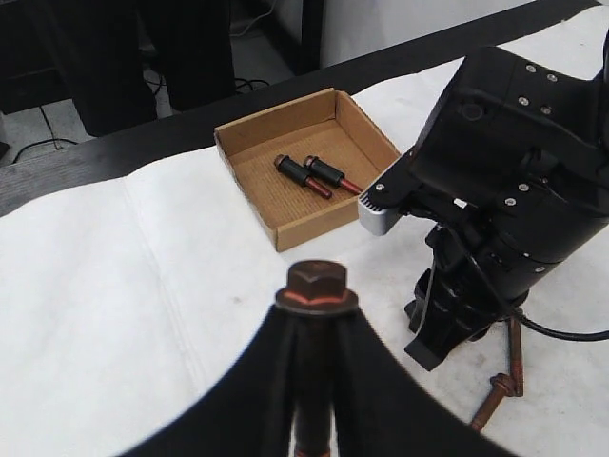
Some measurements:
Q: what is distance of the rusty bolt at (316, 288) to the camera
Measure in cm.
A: It's roughly 10.4 centimetres from the lens.
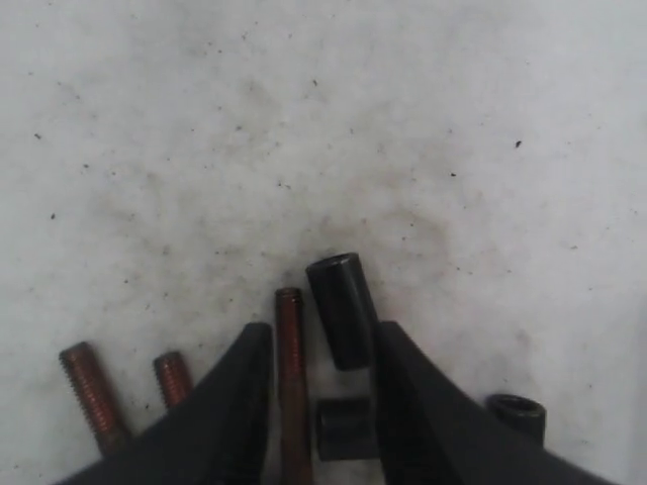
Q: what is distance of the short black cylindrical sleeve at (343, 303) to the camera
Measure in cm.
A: It's roughly 14.5 centimetres from the lens.
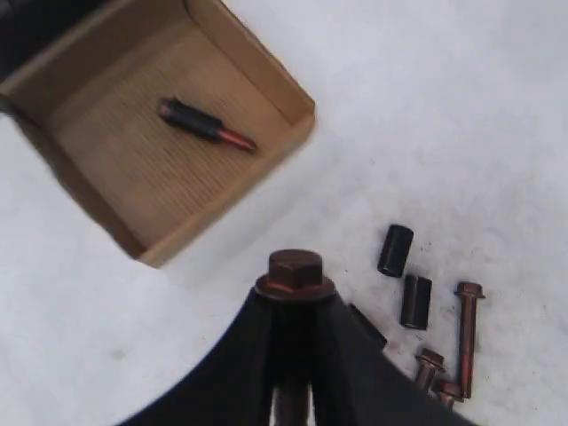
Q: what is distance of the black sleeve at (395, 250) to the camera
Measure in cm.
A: It's roughly 30.2 centimetres from the lens.
